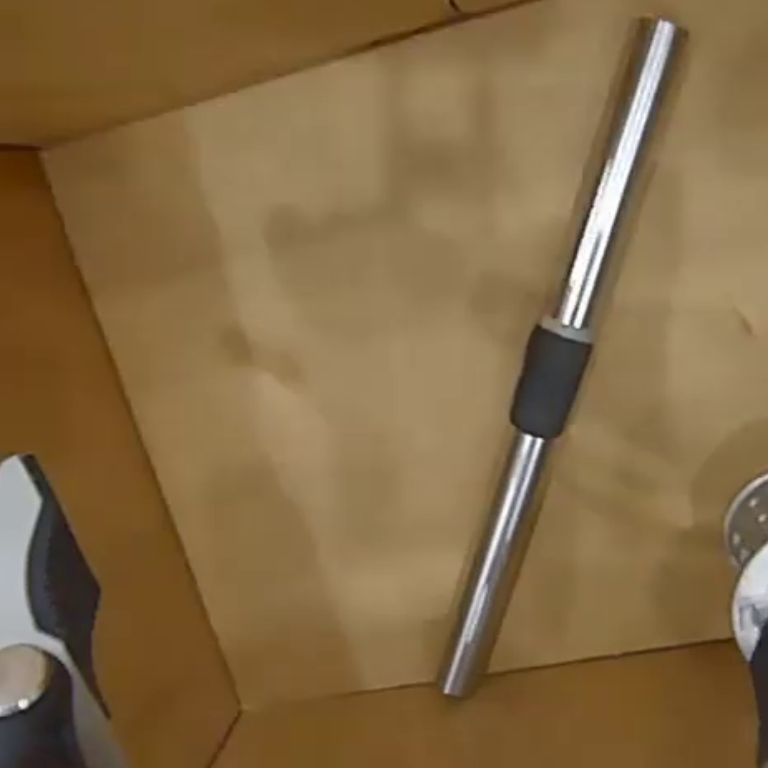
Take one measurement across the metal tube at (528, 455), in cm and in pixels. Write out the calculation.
True size ~ 23.2 cm
Endpoints: (459, 697), (654, 18)
Apparent size = sqrt((654 - 459)**2 + (697 - 18)**2) = 706 px
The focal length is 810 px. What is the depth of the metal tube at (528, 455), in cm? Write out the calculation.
Distance = focal length * true size / apparent size = 810 * 23.2 / 706 = 26.6 cm
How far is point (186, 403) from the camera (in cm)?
28.7
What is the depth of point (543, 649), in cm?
29.3
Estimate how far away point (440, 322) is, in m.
0.268
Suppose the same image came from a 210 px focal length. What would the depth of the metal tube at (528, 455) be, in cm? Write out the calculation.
Distance = focal length * true size / apparent size = 210 * 23.2 / 706 = 6.9 cm
